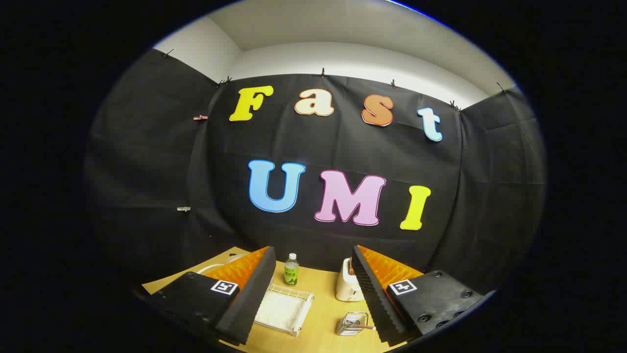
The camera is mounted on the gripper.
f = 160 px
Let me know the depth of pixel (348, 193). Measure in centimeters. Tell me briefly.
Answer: The range from the camera to pixel (348, 193) is 80 centimeters.
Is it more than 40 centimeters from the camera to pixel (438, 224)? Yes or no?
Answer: Yes.
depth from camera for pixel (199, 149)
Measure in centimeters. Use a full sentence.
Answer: The distance from the camera to pixel (199, 149) comes out to 85 centimeters.
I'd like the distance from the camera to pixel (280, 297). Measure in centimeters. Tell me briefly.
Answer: Pixel (280, 297) is at a depth of 45 centimeters.
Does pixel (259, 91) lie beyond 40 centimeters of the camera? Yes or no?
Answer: Yes.
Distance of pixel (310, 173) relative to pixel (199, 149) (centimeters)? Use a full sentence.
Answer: Measured in 3D, the distance from pixel (199, 149) to pixel (310, 173) is 79 centimeters.
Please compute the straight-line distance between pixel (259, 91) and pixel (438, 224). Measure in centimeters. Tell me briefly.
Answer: The distance of pixel (259, 91) from pixel (438, 224) is about 152 centimeters.
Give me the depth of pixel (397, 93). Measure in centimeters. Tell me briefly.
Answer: Pixel (397, 93) has a depth from the camera of 80 centimeters.
